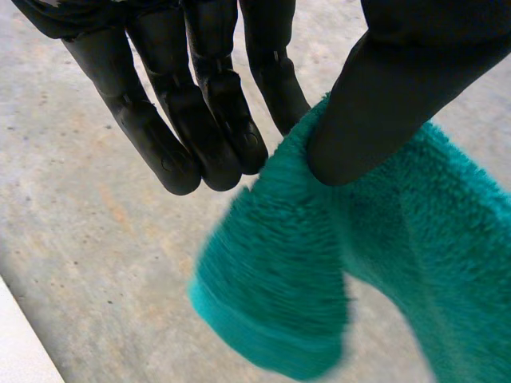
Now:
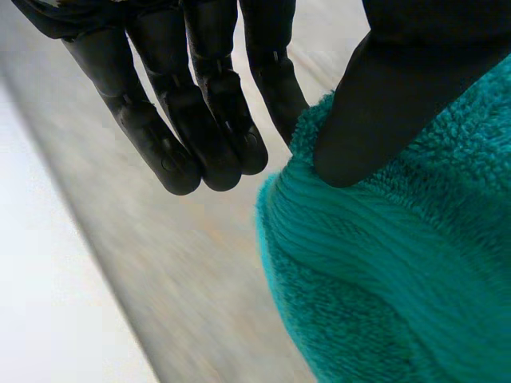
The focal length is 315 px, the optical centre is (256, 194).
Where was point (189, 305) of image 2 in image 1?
[94, 289]
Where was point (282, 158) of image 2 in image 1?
hidden
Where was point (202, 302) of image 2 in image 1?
[107, 285]
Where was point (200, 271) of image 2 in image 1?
[107, 255]
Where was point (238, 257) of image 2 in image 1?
[146, 240]
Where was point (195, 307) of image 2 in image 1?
[100, 291]
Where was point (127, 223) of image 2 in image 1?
[24, 204]
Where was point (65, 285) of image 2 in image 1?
out of view
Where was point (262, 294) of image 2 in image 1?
[169, 275]
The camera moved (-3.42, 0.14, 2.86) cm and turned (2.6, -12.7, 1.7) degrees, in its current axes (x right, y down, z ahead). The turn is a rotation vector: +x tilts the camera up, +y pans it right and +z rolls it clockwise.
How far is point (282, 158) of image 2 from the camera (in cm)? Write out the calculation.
Same point in image 1: hidden, so can't triangulate
Depth by eye ≈ 56.9 cm
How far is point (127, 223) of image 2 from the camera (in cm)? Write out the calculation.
Same point in image 1: (24, 204)
Lens distortion: small
With the camera's turn undone = (24, 204) rotated by (-2.6, 12.7, -1.7) degrees = (118, 221)
Shift in x = 118 - 127 = -9 px, too small to triangulate
Depth by eye ≈ 61.0 cm
